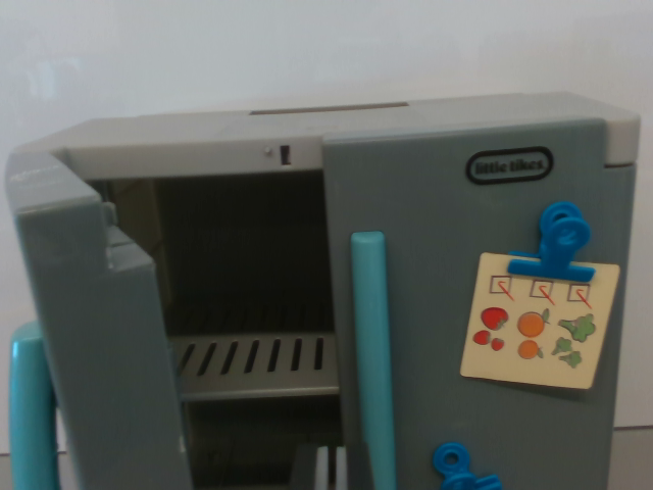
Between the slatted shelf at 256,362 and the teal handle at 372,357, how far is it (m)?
0.158 metres or so.

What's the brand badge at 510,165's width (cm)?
My estimate is 1.6 centimetres.

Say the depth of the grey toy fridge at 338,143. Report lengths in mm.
317 millimetres, roughly.

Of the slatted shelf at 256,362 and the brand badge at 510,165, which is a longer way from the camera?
The slatted shelf is the farther one.

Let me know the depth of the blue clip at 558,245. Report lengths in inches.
Somewhere near 12.5 inches.

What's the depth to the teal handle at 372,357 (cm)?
Roughly 32.8 centimetres.

